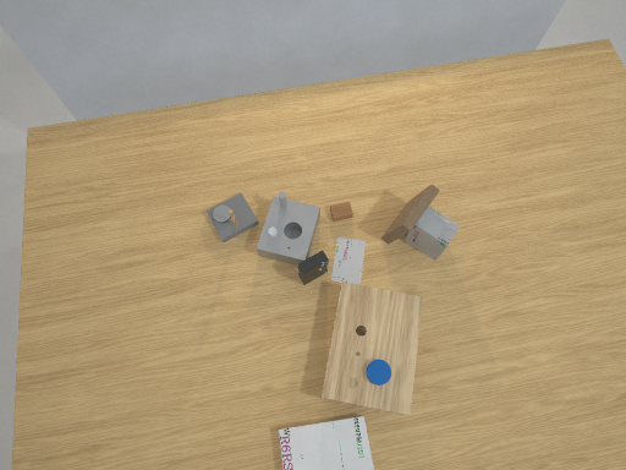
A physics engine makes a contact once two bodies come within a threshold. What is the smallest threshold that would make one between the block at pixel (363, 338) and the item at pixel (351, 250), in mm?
14 mm.
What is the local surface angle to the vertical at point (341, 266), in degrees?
90°.
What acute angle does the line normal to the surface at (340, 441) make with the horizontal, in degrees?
90°.
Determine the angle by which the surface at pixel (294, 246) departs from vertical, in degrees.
90°.
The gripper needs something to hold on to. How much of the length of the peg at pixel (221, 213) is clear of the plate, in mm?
7 mm.
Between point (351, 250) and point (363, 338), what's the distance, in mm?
179 mm.
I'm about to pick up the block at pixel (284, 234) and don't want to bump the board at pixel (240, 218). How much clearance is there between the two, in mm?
18 mm.
